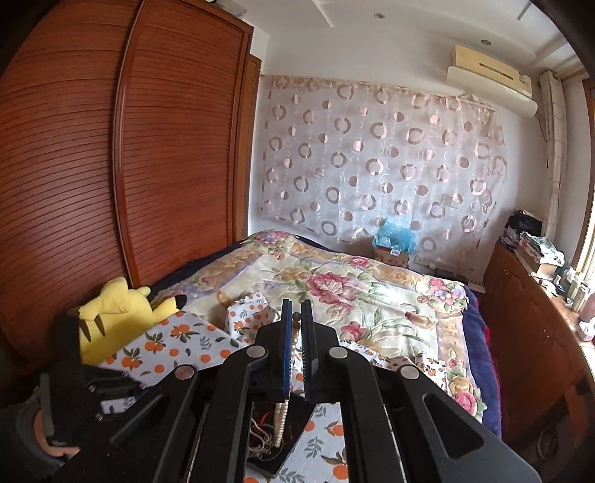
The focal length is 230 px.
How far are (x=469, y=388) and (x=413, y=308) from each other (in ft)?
1.67

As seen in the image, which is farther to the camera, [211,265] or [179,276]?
[211,265]

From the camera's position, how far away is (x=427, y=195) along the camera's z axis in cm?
165.7

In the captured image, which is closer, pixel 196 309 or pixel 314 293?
pixel 196 309

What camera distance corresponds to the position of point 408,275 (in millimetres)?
1220

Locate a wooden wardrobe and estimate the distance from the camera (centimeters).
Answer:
(130, 167), 65.8 centimeters

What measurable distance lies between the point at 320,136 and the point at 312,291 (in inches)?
56.05

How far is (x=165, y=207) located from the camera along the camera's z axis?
884 mm

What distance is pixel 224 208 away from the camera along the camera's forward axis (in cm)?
127.7

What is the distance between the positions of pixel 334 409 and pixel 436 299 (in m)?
1.04

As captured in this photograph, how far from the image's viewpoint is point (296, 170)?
6.700ft

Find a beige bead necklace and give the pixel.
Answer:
(296, 336)

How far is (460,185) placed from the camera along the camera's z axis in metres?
1.47

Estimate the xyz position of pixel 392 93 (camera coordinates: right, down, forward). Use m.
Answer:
(0.790, -1.298, 1.441)

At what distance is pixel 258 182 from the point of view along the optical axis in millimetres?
2240

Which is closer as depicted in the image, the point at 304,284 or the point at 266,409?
the point at 266,409

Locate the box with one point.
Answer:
[275,450]

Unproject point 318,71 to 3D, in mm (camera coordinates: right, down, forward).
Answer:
(199, -1631, 1615)

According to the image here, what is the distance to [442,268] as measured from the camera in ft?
5.70

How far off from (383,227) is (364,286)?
0.96 meters
